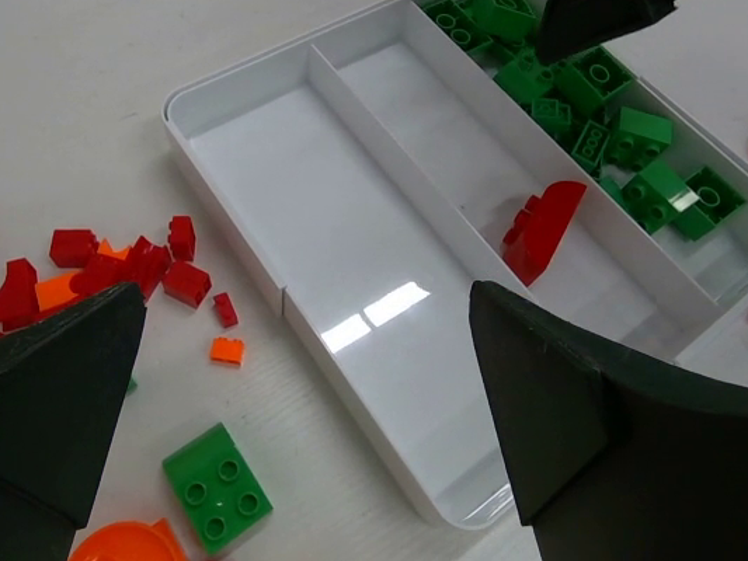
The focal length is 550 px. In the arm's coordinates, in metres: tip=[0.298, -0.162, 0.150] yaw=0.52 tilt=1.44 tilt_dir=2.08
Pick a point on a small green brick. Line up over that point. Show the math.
Small green brick: pixel (643, 135)
Spot straight below the gripper: (293, 417)
Gap right in the image: about 0.204 m
Gap up in the image: about 0.154 m
Image right, in the arm's axes = (cos(yaw), sin(yaw)) = (cos(0.52), sin(0.52)) = (0.868, 0.497)
Image up, in the arm's axes = (-sin(yaw), cos(yaw)) = (-0.497, 0.868)
Move = gap right * image right + gap up * image up = 0.204 * (0.868, 0.497) + 0.154 * (-0.497, 0.868) = (0.101, 0.235) m
New position = tip + move = (0.298, -0.162) + (0.101, 0.235) = (0.399, 0.073) m
Distance to move = sqrt(0.101^2 + 0.235^2) = 0.256 m
Lined up already (within 0.02 m)? 0.256 >= 0.02, so no
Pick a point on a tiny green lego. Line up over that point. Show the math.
Tiny green lego: pixel (218, 491)
Spot straight below the gripper: (293, 417)
Gap right in the image: about -0.031 m
Gap up in the image: about -0.036 m
Image right, in the arm's axes = (cos(yaw), sin(yaw)) = (cos(0.52), sin(0.52)) = (0.868, 0.497)
Image up, in the arm's axes = (-sin(yaw), cos(yaw)) = (-0.497, 0.868)
Move = gap right * image right + gap up * image up = -0.031 * (0.868, 0.497) + (-0.036) * (-0.497, 0.868) = (-0.009, -0.047) m
New position = tip + move = (0.298, -0.162) + (-0.009, -0.047) = (0.289, -0.209) m
Distance to move = sqrt((-0.009)^2 + (-0.047)^2) = 0.048 m
Lined up already (within 0.02 m)? 0.048 >= 0.02, so no
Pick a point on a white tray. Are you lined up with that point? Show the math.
White tray: pixel (365, 166)
Spot straight below the gripper: (293, 417)
Gap right in the image: about 0.041 m
Gap up in the image: about 0.148 m
Image right, in the arm's axes = (cos(yaw), sin(yaw)) = (cos(0.52), sin(0.52)) = (0.868, 0.497)
Image up, in the arm's axes = (-sin(yaw), cos(yaw)) = (-0.497, 0.868)
Move = gap right * image right + gap up * image up = 0.041 * (0.868, 0.497) + 0.148 * (-0.497, 0.868) = (-0.038, 0.149) m
New position = tip + move = (0.298, -0.162) + (-0.038, 0.149) = (0.260, -0.013) m
Distance to move = sqrt((-0.038)^2 + 0.149^2) = 0.154 m
Lined up (within 0.02 m)? 0.154 >= 0.02, so no
